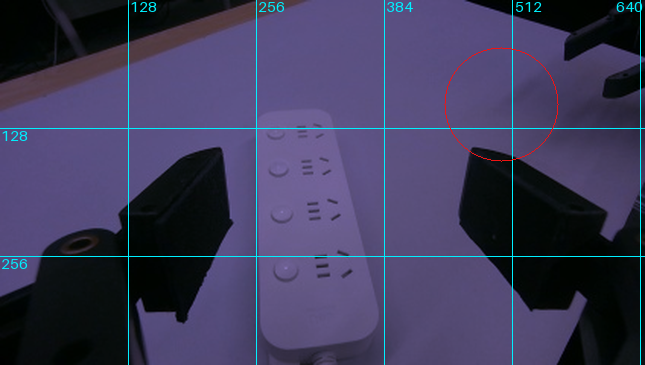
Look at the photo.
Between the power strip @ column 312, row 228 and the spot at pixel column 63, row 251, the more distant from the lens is the power strip @ column 312, row 228.
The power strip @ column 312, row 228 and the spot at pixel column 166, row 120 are 21.7 centimeters apart.
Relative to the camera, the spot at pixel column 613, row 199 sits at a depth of 28.4 centimeters.
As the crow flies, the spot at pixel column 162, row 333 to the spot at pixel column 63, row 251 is 16.8 centimeters.
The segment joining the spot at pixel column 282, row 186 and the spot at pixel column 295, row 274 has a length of 7.2 centimeters.
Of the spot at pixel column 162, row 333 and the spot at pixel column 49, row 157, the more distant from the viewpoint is the spot at pixel column 49, row 157.
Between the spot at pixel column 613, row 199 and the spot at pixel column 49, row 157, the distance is 50.8 centimeters.
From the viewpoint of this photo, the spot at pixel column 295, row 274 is 19.8 centimeters away.
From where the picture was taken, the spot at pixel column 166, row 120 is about 34.0 centimeters away.
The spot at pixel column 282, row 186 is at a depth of 24.6 centimeters.
